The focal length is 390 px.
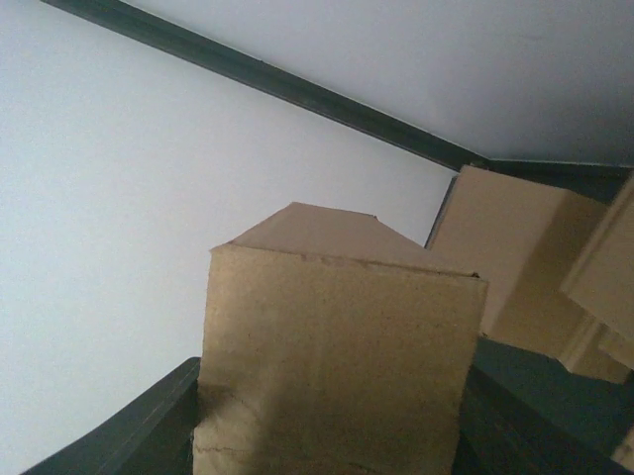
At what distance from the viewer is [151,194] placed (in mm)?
502

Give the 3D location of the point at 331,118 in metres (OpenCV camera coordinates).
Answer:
(0.024, -0.160, 0.512)

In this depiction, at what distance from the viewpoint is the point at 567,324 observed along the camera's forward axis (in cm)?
24.6

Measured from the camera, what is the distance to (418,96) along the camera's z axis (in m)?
0.380

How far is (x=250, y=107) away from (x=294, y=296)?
0.473m

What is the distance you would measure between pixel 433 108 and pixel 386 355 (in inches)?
14.92

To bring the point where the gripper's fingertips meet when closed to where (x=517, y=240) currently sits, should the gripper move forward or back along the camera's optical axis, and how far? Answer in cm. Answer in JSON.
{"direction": "forward", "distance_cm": 14.6}

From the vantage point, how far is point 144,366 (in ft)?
1.816

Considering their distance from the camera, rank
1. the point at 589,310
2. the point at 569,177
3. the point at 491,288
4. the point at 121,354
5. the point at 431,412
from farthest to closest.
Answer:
the point at 121,354 > the point at 569,177 > the point at 491,288 > the point at 589,310 > the point at 431,412

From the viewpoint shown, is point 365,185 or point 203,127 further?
point 365,185

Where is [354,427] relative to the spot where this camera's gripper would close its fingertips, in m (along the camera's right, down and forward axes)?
(0.005, 0.003, -0.020)

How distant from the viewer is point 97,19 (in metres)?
0.427

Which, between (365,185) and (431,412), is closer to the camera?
(431,412)

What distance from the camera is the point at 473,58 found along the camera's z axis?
25.6cm

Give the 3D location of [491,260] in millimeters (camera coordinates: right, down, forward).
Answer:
(120, 15, 258)

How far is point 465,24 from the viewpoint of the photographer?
21.7cm

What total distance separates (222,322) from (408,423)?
4.1cm

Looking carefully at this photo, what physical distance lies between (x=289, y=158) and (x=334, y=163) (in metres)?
0.063

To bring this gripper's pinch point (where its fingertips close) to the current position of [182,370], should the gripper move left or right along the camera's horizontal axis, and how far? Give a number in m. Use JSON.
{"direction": "left", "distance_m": 0.030}

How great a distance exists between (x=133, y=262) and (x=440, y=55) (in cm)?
44.3

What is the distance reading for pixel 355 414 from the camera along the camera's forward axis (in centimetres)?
7.5

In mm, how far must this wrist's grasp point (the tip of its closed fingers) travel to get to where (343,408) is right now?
21

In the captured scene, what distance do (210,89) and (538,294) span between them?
0.430 metres

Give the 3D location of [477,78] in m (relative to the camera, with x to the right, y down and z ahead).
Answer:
(0.122, -0.119, 0.284)

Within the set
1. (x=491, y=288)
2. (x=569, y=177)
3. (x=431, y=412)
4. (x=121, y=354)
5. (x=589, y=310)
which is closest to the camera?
(x=431, y=412)

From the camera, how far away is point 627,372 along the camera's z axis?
25.8cm

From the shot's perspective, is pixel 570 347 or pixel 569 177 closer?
pixel 570 347
